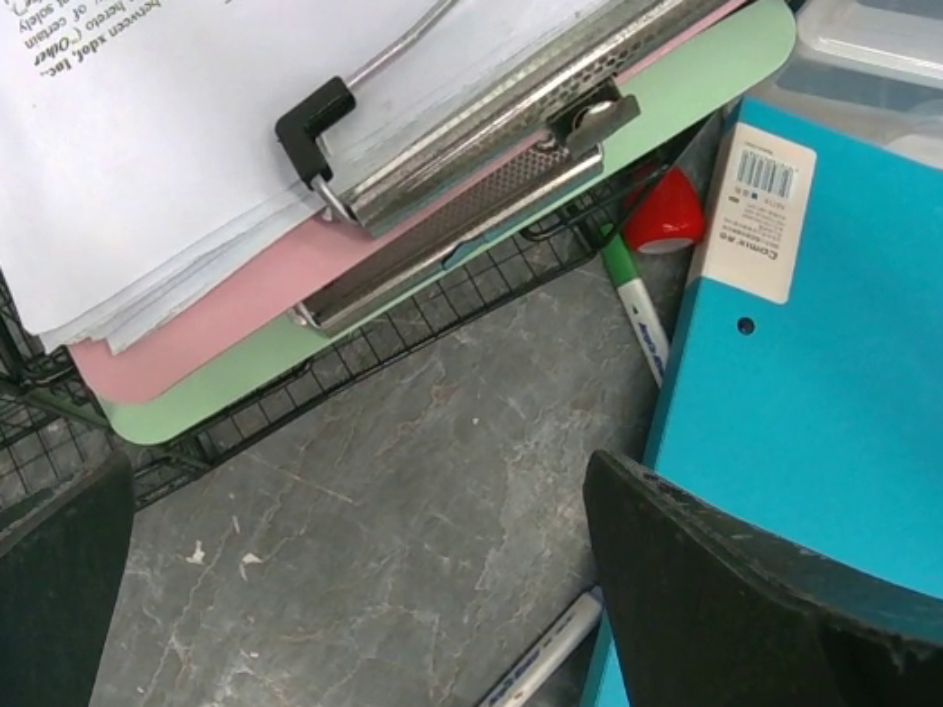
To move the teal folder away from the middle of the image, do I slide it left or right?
right
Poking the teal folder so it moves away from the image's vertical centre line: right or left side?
left
